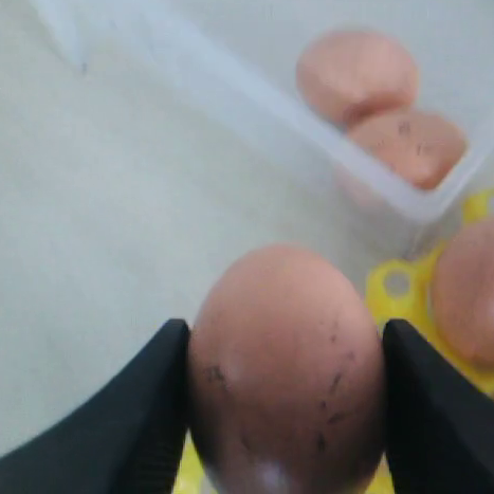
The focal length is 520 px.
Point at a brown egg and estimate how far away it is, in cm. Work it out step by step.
Position in the image: (288, 378)
Edge pixels: (188, 369), (383, 369)
Size in the image = 383 − 188 = 195 px
Actual size ≈ 3.8 cm
Distance = focal length × actual size / size in the image = 520 × 3.8 / 195 = 10.1 cm
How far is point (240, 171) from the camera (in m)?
0.27
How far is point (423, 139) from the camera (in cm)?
20.9
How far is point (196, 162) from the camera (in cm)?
27.8
